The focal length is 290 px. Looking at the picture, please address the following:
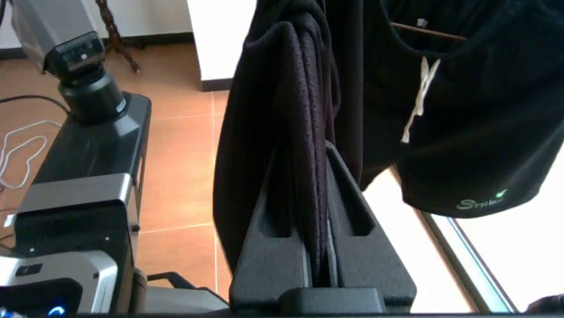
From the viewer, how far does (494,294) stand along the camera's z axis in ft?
3.285

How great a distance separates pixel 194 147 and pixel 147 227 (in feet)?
1.579

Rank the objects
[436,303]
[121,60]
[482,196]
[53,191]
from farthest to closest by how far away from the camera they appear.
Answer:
1. [121,60]
2. [436,303]
3. [482,196]
4. [53,191]

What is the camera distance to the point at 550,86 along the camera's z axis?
1.326ft

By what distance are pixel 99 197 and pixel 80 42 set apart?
8.66 inches

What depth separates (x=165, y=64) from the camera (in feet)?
7.052

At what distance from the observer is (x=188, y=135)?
1.614m

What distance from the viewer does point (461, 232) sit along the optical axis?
1.141m

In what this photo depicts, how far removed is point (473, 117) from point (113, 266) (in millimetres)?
582

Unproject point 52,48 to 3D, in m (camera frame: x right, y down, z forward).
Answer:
(-0.309, -0.149, 0.386)

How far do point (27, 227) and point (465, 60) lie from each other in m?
0.652

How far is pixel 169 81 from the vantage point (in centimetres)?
199.5

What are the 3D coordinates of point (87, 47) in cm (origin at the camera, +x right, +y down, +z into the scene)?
(-28.1, -16.1, 41.3)

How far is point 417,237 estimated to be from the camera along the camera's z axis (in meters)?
1.208

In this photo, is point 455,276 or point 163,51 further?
point 163,51

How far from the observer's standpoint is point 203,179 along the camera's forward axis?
139.9 centimetres

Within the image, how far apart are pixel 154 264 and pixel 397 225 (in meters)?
1.007

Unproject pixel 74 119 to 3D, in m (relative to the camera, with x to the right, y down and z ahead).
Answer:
(-0.352, -0.067, 0.488)

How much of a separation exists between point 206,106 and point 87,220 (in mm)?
1462

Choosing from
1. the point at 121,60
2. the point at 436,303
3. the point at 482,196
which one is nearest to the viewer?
the point at 482,196

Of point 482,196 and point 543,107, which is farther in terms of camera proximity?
point 482,196

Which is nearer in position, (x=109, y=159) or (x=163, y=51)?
(x=109, y=159)

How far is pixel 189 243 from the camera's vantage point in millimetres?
1179
